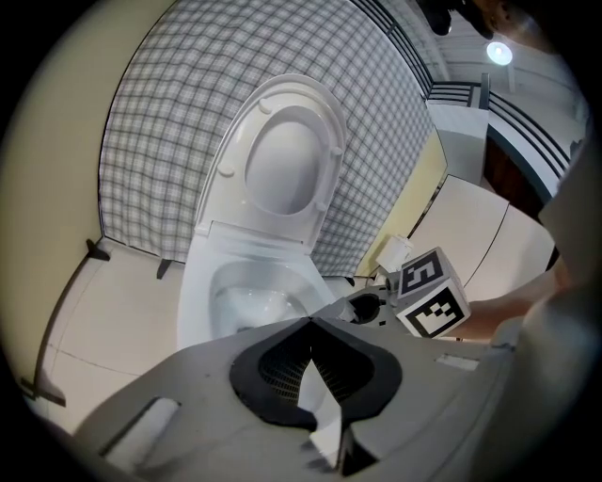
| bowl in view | YES |
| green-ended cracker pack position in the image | not found |
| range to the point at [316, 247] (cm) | 96.8 |
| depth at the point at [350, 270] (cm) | 134.0 |
